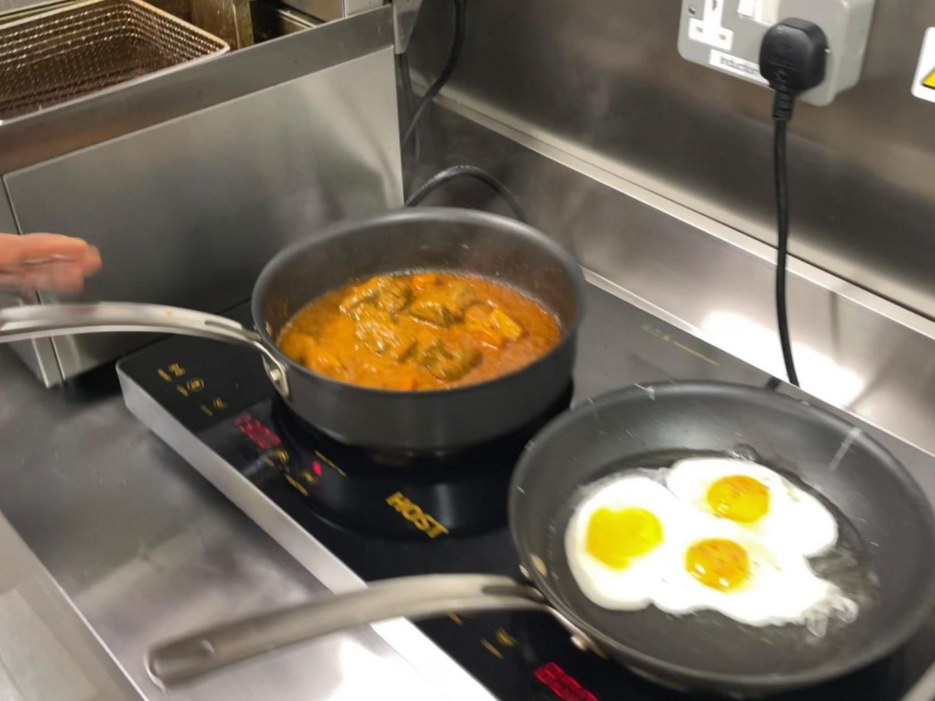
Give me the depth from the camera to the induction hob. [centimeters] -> approximately 92.2cm
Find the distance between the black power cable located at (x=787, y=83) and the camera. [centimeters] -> approximately 95.3cm
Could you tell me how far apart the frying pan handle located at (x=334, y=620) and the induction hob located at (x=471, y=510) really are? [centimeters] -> approximately 21.5cm
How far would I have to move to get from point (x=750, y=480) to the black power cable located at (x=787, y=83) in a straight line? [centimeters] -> approximately 28.3cm
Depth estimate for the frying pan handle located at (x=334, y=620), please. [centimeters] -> approximately 72.4cm
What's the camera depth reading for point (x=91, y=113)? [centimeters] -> approximately 97.4cm
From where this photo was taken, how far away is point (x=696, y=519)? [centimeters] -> approximately 88.1cm
